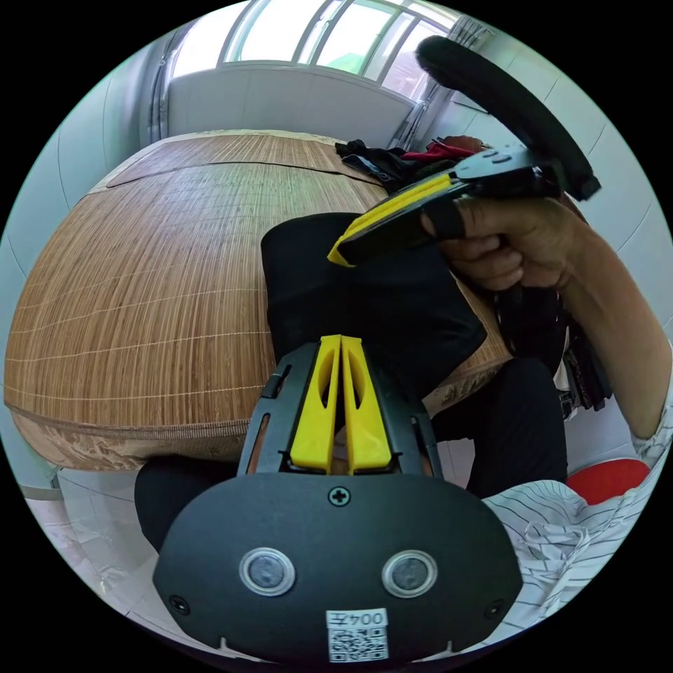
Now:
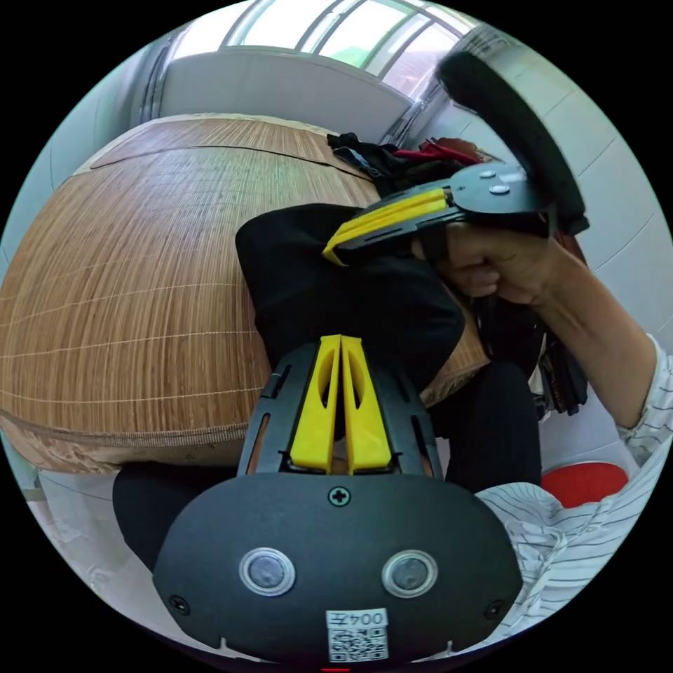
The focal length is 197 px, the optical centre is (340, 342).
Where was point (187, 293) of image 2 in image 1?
[212, 298]
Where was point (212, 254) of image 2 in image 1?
[234, 263]
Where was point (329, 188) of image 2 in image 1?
[342, 196]
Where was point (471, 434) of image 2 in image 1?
[495, 432]
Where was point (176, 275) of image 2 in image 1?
[201, 283]
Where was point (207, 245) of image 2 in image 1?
[229, 254]
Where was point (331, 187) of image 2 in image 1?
[343, 195]
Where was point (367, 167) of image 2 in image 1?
[377, 173]
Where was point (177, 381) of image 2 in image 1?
[204, 378]
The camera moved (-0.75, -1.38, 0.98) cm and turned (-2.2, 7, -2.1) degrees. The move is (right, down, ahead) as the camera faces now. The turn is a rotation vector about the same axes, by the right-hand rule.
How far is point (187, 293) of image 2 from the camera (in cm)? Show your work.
In image 1: (212, 298)
Lens distortion: too large to triangulate
Depth ≈ 20.7 cm
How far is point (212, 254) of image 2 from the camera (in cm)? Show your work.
In image 1: (234, 263)
Lens distortion: too large to triangulate
Depth ≈ 24.3 cm
